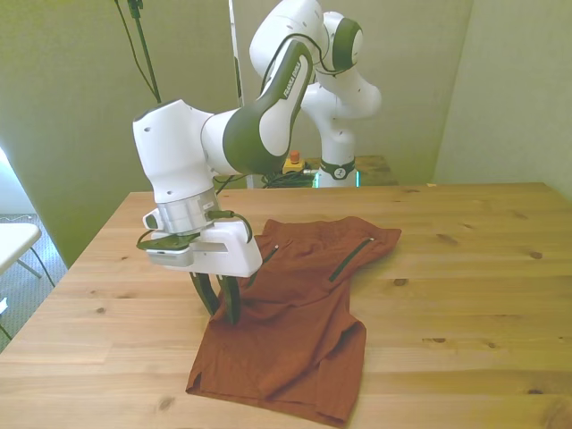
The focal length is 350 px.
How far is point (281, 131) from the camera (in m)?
0.487
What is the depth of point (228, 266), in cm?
50.3
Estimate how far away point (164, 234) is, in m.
0.545
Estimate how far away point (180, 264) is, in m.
0.570
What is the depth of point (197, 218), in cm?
49.4
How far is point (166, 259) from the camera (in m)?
0.586
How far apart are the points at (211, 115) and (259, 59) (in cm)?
14.4
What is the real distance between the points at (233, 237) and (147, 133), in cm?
17.4
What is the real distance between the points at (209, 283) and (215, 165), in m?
0.198
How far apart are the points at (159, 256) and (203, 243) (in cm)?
11.7
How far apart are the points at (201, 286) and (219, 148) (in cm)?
22.6
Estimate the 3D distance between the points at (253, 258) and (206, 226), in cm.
8.2
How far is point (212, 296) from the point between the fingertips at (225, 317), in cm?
4.2
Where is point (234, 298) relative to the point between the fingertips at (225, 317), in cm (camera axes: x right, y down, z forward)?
1.9, -3.8, -3.1
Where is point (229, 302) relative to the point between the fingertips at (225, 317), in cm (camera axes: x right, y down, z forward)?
1.2, -3.5, -4.0
